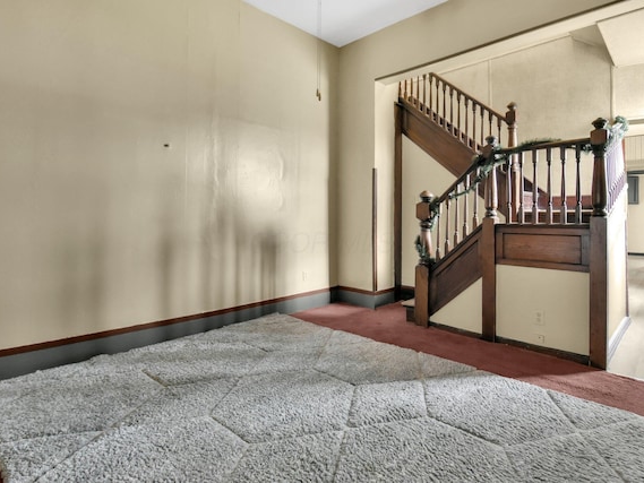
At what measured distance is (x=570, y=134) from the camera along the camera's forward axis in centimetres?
628

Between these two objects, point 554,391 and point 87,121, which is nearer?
point 554,391

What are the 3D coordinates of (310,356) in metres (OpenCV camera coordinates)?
(-0.09, 0.97, 3.08)

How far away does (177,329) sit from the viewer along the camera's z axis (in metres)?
3.59

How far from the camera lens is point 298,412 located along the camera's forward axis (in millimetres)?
2162

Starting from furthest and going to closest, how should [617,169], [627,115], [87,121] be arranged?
1. [627,115]
2. [617,169]
3. [87,121]

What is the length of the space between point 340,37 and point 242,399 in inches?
180

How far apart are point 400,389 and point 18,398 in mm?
2451

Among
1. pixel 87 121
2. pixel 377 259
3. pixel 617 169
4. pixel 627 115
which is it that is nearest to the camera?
pixel 87 121

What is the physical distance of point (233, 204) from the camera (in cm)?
401

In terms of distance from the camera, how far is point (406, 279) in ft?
17.4

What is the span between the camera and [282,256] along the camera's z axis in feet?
14.9

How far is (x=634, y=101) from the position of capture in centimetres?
595

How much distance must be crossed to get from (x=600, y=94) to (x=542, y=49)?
1282 millimetres

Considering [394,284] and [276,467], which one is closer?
[276,467]

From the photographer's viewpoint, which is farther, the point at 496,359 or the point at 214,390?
the point at 496,359

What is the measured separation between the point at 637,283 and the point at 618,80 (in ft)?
11.4

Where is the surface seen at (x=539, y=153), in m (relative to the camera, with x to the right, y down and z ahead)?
(3.62, -1.47, 6.15)

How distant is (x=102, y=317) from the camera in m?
3.10

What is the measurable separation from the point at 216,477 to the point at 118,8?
360 centimetres

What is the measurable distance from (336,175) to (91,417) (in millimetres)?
3996

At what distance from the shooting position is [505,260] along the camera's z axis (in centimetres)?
341

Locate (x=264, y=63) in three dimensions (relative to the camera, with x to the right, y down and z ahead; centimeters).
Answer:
(-67, -205, 426)
